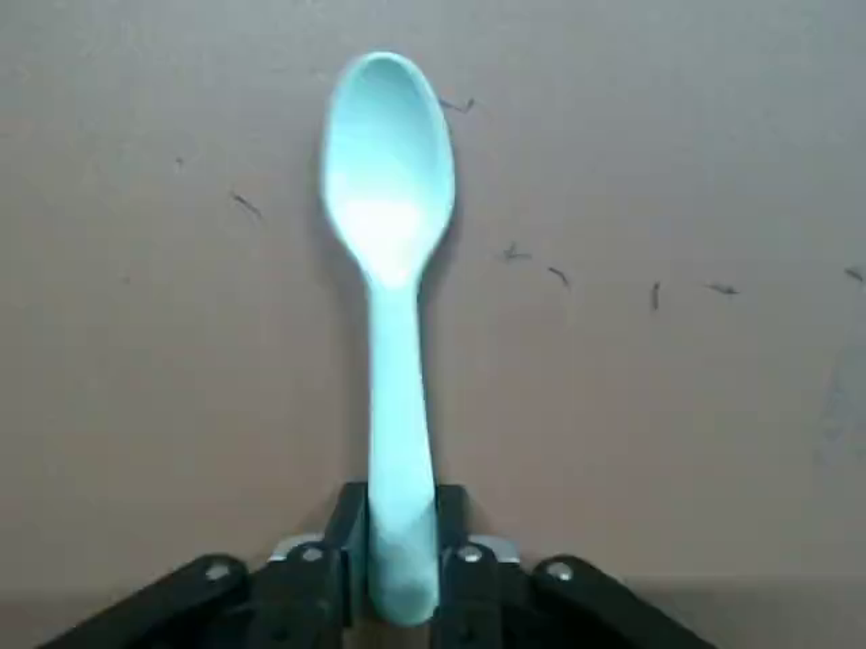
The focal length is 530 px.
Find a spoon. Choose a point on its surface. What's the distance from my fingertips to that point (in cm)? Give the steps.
Where the fingertips would meet: at (406, 510), depth ≈ 15.6 cm
Spoon: at (386, 156), depth ≈ 13.3 cm
Ahead = object depth - fingertip depth = 13.3 - 15.6 = -2.3 cm
Right of the fingertips ≈ -0.4 cm
Down from the fingertips ≈ -9.8 cm
Straight-line distance = √(ahead² + right² + down²) = √((-2.3)² + (-0.4)² + (-9.8)²) = 10.1 cm
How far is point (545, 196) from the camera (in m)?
0.142
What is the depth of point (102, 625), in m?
0.088
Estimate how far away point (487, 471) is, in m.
0.152
